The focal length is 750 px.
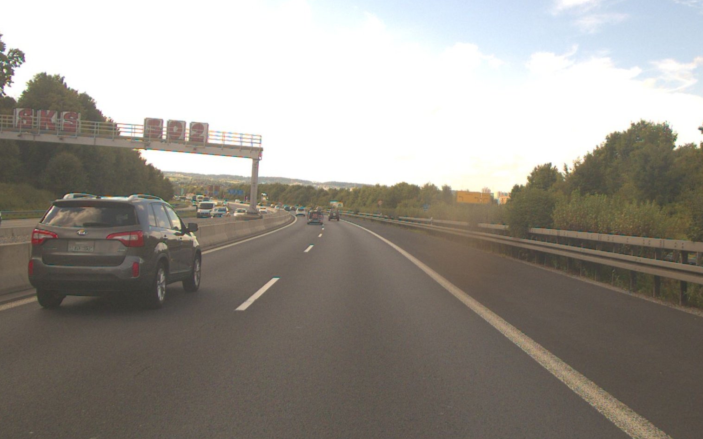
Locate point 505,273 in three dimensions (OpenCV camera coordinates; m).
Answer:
(4.07, 1.36, 19.73)

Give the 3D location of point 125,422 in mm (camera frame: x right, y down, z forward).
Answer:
(-1666, 1431, 5627)

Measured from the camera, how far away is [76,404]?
613 cm

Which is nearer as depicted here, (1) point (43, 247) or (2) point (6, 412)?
(2) point (6, 412)

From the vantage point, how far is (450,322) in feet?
35.6

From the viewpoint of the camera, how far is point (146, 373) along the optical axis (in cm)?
729

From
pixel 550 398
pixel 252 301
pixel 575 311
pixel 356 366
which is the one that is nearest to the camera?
pixel 550 398

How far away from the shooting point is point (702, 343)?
9112mm

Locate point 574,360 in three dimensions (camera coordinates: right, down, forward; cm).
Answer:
(241, 145, 803)

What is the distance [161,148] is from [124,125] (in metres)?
3.70

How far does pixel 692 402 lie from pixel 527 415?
1592mm

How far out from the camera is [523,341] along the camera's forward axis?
360 inches

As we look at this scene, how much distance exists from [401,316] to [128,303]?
385 centimetres

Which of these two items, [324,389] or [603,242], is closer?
[324,389]

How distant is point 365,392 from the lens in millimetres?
6462

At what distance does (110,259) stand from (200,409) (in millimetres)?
4315

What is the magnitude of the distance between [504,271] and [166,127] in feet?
160

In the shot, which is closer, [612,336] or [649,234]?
[612,336]

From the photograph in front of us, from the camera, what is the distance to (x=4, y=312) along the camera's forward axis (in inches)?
383

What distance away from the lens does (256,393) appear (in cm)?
651

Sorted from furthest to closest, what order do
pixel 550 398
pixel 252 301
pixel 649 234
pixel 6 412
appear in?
1. pixel 649 234
2. pixel 252 301
3. pixel 550 398
4. pixel 6 412

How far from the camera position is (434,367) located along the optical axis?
763 centimetres

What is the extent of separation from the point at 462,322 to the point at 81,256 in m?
5.21
